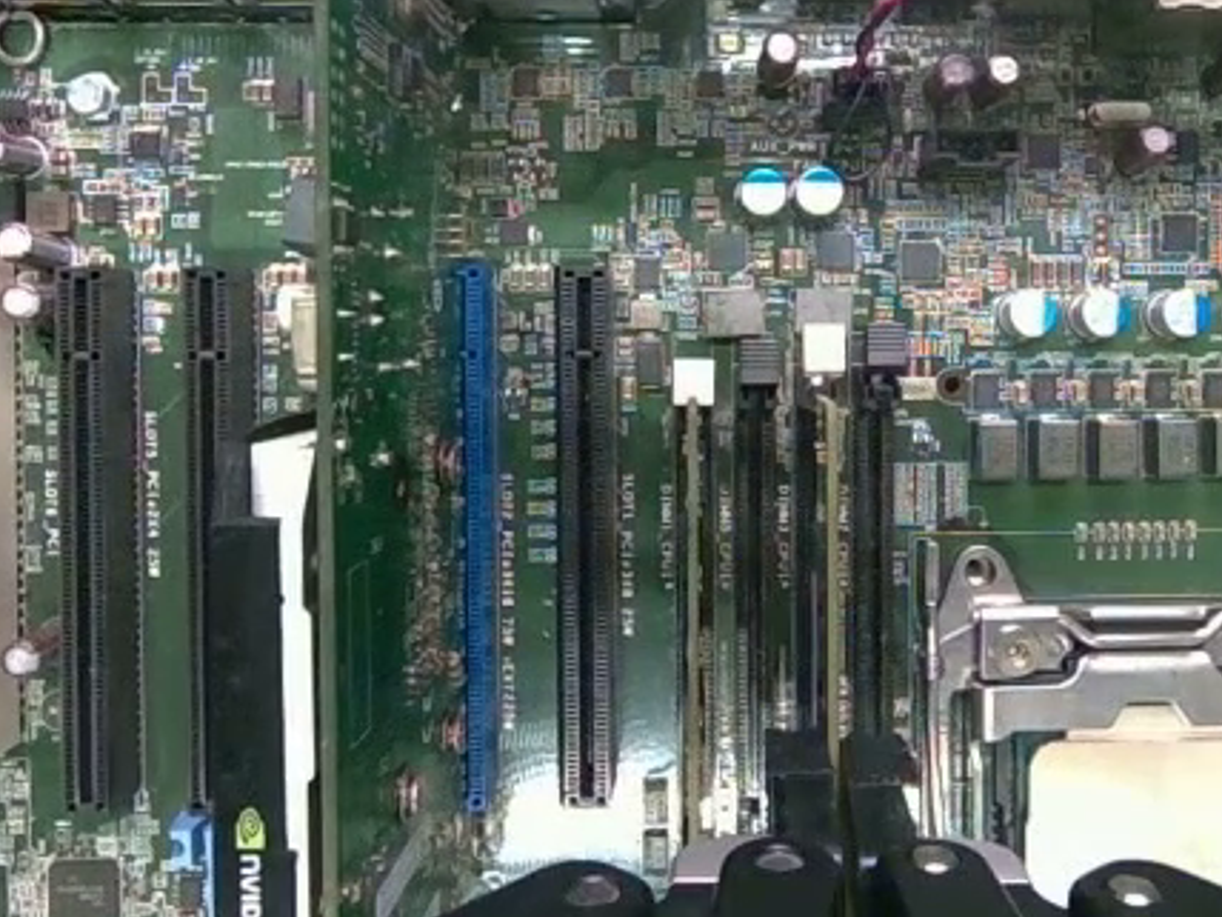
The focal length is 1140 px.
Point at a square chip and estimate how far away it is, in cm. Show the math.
Location: (84, 887)
Edges: (47, 898), (121, 898)
Span in pixels = 121 − 47 = 74 px
Real span ≈ 1.2 cm
Distance from the camera = focal length × real span / span in pixels = 1140 × 1.2 / 74 = 18.5 cm
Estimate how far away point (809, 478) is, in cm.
18.6
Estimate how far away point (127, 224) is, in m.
0.192
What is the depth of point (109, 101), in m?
0.190
